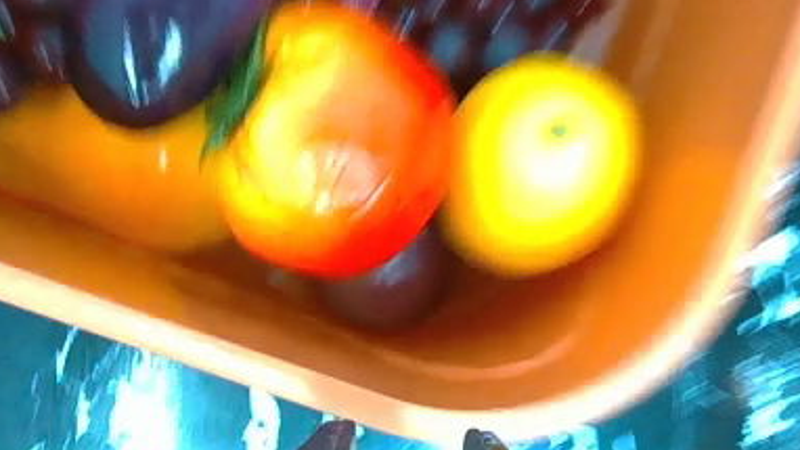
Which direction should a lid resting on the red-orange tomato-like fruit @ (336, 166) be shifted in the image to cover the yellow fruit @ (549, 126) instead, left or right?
right
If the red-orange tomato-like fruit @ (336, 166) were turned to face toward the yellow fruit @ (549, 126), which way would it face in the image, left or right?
right
